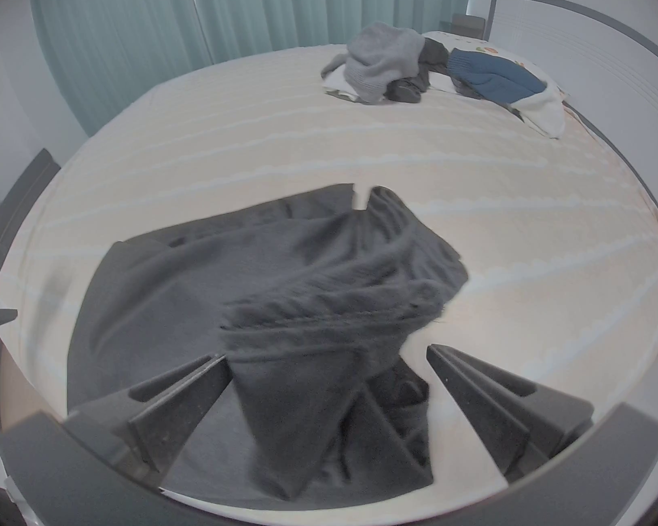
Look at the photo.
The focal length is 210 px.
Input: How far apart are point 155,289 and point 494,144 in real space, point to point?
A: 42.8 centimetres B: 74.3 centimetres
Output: A
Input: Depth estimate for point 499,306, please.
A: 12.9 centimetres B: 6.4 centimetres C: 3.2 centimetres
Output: A
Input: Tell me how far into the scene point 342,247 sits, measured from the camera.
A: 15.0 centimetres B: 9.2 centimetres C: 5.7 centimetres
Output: A
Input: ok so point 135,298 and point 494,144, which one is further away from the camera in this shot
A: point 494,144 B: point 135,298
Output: A
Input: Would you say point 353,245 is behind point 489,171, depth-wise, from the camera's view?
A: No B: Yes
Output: A
